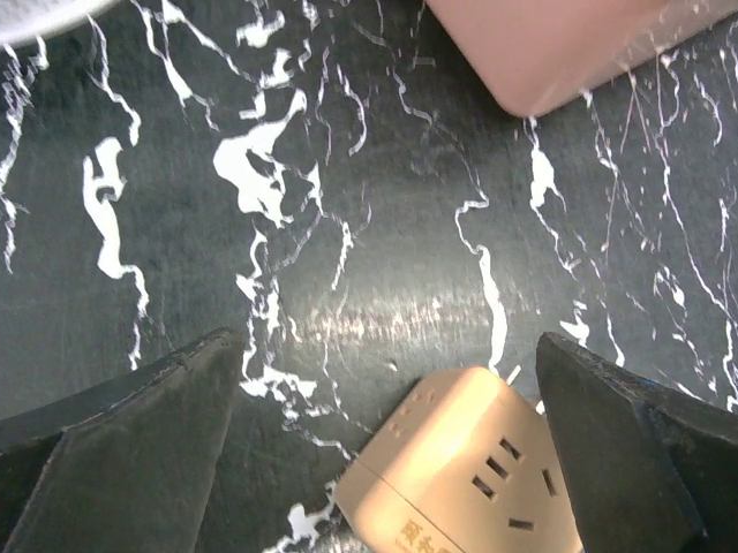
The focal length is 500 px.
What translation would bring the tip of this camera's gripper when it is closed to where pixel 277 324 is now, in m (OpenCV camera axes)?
(-0.039, -0.001, 0.037)

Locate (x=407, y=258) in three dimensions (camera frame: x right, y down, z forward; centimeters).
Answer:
(1.6, -0.7, 20.1)

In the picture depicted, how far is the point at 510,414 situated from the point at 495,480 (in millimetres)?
18

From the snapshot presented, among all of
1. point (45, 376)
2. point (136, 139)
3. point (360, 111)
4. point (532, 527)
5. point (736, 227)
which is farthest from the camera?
point (736, 227)

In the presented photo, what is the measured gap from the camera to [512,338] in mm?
201

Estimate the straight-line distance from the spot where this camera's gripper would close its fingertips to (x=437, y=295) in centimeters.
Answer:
5.7

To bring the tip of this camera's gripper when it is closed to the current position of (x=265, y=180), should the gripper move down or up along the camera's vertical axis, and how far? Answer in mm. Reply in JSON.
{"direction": "up", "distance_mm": 57}

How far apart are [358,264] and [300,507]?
9.0 centimetres

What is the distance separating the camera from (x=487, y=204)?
0.21 meters

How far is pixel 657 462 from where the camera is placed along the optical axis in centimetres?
7.8

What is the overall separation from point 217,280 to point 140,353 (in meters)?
0.04

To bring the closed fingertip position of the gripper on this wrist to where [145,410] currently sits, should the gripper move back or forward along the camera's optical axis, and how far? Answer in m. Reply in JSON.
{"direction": "back", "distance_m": 0.054}

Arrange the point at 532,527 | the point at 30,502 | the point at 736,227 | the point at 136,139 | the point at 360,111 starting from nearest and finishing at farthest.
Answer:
1. the point at 30,502
2. the point at 532,527
3. the point at 136,139
4. the point at 360,111
5. the point at 736,227

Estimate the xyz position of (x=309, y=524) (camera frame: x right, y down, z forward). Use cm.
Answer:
(-2.0, 8.6, 17.2)

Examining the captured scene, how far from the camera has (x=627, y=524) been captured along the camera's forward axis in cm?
8.9

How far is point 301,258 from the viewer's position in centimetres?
19.3

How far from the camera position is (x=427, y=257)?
7.99 inches

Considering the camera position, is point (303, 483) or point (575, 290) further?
point (575, 290)

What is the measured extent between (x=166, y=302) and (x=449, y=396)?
0.348 ft

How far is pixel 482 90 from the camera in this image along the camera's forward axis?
0.23 m

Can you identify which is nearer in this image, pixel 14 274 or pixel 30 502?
pixel 30 502

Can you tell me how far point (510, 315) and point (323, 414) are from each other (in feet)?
0.28

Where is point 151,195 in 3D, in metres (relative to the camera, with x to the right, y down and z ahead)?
(-0.080, -0.030, 0.188)

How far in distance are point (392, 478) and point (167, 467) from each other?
5.5 cm

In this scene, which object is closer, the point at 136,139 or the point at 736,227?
the point at 136,139

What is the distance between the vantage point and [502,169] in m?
0.22

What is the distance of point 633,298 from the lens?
0.709 ft
